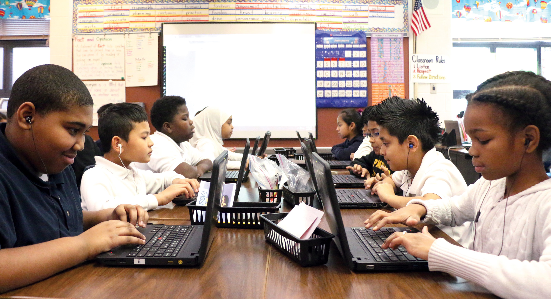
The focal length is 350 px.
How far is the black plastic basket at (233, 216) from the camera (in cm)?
112.8
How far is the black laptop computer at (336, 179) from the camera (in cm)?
193.1
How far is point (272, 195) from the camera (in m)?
1.421
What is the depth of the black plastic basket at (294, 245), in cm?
79.5
